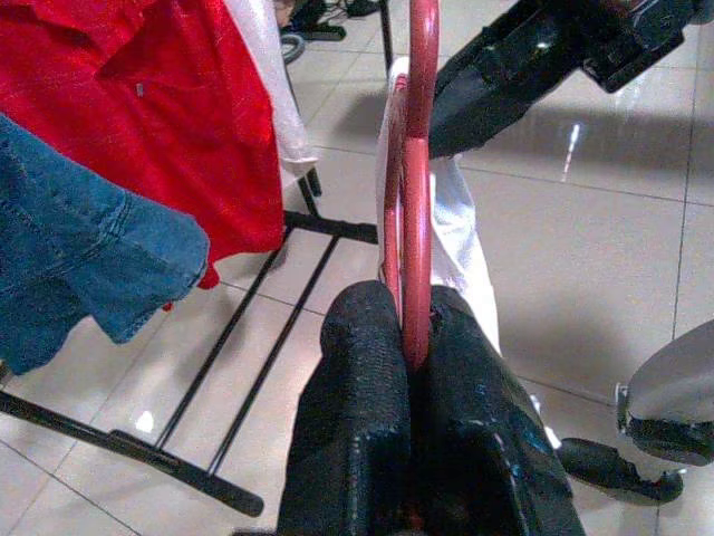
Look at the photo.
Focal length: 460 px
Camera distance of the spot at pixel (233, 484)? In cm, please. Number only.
84.6
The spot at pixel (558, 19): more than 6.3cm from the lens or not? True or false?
True.
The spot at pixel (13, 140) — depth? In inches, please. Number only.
16.0
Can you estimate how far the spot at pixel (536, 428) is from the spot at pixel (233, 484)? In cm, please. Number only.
90.8
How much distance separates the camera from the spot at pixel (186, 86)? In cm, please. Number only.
62.0
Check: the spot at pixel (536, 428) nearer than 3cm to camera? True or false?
False.
